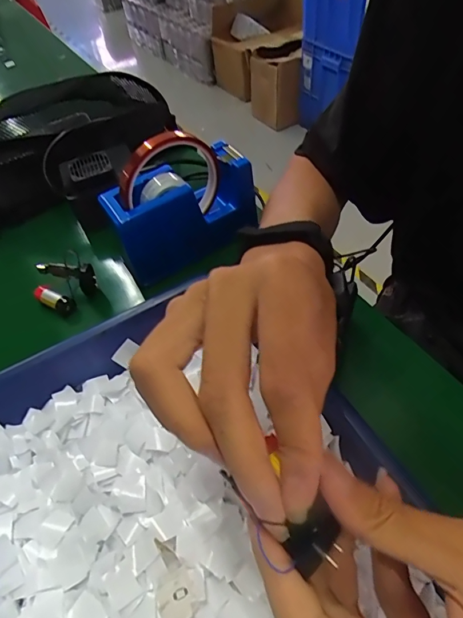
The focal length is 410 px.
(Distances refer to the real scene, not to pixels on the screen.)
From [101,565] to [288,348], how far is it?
186mm

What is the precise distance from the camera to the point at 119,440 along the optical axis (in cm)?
27.2

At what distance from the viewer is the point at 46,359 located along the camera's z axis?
0.976ft

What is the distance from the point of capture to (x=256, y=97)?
200.8 centimetres

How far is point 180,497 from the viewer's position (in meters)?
0.243

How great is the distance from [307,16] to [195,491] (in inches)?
76.75

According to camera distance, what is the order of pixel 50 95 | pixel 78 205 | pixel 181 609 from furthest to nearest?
1. pixel 50 95
2. pixel 78 205
3. pixel 181 609

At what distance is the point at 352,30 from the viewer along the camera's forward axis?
155.2cm

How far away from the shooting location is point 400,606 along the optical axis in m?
0.155

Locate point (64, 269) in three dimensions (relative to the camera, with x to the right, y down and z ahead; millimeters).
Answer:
(-151, -35, 368)

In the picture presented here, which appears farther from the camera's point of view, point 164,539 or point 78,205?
point 78,205

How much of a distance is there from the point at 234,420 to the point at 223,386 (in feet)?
0.040

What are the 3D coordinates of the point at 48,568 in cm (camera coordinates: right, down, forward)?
(-10.6, 15.0, 23.6)

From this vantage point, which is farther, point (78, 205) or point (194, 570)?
point (78, 205)

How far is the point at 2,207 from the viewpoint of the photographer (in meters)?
0.443

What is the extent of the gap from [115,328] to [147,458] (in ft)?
0.332

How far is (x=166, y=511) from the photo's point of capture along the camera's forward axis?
9.37 inches

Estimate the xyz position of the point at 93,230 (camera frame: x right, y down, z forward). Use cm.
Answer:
(-14.7, -8.4, 43.2)

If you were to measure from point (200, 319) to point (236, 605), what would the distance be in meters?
0.157

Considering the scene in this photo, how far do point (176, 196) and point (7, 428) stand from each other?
0.217 meters

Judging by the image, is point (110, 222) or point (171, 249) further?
point (110, 222)

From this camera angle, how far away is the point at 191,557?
223 millimetres

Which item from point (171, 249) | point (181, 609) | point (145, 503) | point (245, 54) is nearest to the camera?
point (181, 609)
